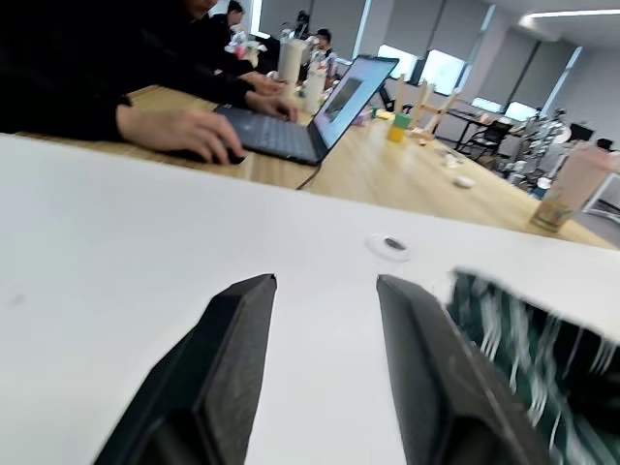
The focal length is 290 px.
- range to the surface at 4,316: 0.17 m
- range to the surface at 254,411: 0.08 m
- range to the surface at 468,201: 0.63 m
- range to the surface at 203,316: 0.07 m
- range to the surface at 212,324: 0.07 m
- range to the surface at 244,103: 0.77 m
